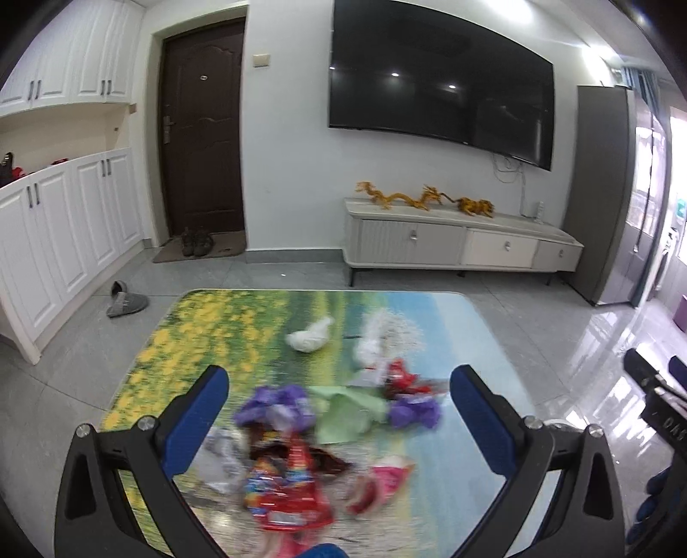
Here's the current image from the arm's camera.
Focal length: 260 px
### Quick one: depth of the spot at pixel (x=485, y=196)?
about 1.47 m

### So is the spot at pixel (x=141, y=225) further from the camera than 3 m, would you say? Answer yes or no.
no

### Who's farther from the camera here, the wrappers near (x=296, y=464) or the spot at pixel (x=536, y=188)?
the spot at pixel (x=536, y=188)

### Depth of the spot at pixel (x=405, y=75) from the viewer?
about 1.03 m

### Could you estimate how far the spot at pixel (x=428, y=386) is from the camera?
about 0.28 m

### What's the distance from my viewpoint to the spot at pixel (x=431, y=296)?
about 0.49 m

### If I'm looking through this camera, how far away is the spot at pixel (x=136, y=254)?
about 1.76 m

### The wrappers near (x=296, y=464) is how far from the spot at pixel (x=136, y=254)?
about 2.37 m

